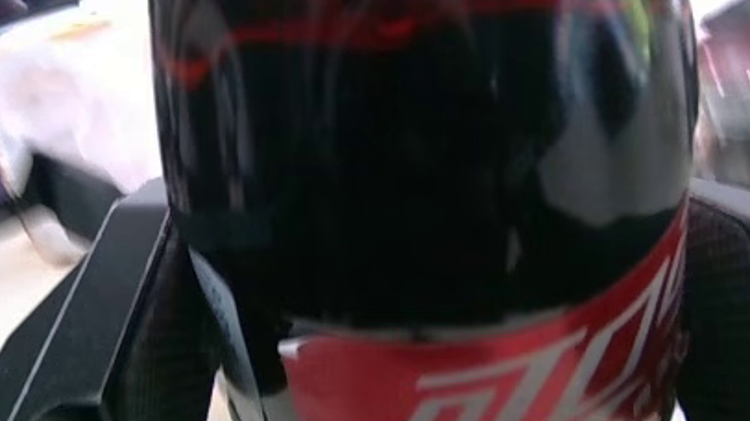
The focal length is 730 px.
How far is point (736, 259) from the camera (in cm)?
6.9
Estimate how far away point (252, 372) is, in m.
0.066
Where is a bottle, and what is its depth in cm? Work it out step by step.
Pixel: (479, 390)
Endpoints: (163, 148), (689, 144)
Span in pixels = √((689 - 163)² + (148 - 144)²) = 526 px
True span ≈ 4.5 cm
Depth = focal length · true span / span in pixels = 730 · 4.5 / 526 = 6.2 cm
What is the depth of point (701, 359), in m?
0.073
